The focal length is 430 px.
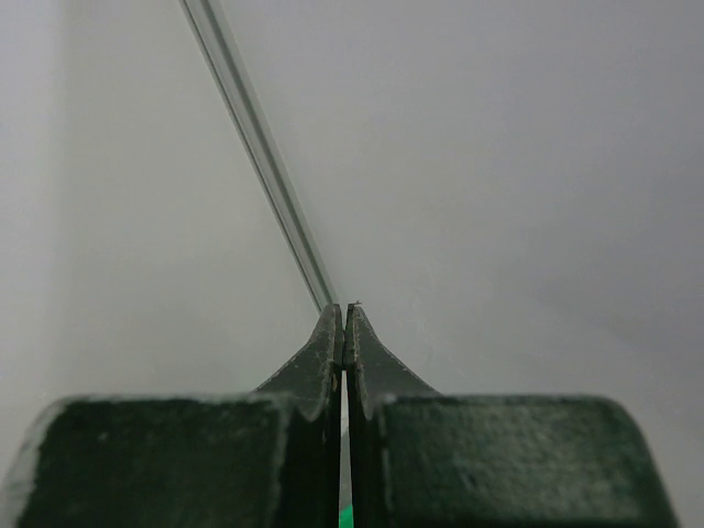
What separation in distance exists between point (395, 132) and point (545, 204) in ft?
0.44

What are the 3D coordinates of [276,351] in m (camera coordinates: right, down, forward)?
(-0.116, 0.137, 0.679)

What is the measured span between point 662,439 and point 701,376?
0.08 meters

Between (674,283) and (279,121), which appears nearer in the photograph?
(674,283)

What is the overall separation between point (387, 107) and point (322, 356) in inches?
10.97

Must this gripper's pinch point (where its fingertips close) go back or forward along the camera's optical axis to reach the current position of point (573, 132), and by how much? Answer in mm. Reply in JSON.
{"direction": "forward", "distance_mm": 79}

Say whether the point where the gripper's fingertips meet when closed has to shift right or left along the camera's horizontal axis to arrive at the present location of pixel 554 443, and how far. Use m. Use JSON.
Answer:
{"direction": "right", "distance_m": 0.018}

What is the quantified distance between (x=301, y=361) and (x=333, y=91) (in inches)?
12.98

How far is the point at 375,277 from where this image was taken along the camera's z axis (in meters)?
0.52

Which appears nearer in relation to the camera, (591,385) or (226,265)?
(591,385)

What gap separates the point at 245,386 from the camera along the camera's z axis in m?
0.67

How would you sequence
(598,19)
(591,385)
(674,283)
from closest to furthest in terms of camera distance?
(598,19) → (674,283) → (591,385)

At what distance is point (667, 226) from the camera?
8.46 inches

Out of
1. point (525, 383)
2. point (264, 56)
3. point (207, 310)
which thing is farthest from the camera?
point (207, 310)

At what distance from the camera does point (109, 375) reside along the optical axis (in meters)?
0.53

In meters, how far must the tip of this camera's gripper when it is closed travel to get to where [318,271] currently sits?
0.50

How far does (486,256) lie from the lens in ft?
1.11

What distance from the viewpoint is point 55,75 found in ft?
1.29

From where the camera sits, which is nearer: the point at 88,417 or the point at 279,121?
the point at 88,417

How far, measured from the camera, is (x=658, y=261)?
229 mm

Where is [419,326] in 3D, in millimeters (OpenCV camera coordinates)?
(81, 72, 502)

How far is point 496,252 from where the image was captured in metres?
0.33

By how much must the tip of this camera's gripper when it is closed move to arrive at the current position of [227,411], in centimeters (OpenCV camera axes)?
(-0.7, -0.7, -11.5)

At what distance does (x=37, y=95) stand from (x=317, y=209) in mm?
301

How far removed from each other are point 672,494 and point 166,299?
0.54 m

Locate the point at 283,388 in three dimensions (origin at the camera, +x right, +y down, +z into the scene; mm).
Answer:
(-13, 24, 82)

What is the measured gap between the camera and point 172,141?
477 mm
